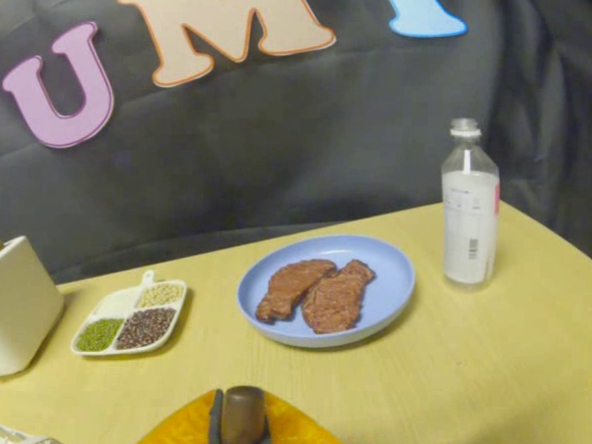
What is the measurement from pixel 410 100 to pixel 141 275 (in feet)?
2.051

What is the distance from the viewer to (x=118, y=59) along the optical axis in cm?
52.6

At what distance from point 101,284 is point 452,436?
59.0cm

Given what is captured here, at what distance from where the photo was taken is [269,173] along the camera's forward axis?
25.30 inches

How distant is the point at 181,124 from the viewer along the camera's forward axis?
0.594 meters

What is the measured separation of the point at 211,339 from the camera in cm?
32.7

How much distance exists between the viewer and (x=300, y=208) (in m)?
0.673

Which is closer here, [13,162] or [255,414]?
[255,414]

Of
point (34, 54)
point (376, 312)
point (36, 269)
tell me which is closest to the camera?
point (376, 312)

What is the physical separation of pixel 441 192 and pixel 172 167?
1.829 feet

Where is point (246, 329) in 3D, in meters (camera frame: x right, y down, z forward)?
(-0.051, 0.132, 0.334)

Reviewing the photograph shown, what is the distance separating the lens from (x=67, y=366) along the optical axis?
30.9cm

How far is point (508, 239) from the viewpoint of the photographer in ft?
1.275

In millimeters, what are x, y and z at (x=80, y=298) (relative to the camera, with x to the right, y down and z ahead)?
(-384, 147, 482)

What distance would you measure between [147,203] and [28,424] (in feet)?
1.784

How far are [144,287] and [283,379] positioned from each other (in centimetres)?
29.4

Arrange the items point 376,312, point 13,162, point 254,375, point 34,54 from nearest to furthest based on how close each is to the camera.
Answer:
point 254,375 < point 376,312 < point 34,54 < point 13,162

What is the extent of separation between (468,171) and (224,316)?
32.0cm

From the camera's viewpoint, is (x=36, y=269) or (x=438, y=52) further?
(x=438, y=52)

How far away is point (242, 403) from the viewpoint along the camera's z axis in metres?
0.089

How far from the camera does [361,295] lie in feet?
1.104

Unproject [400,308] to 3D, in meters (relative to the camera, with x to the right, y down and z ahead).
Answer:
(0.098, 0.087, 0.283)
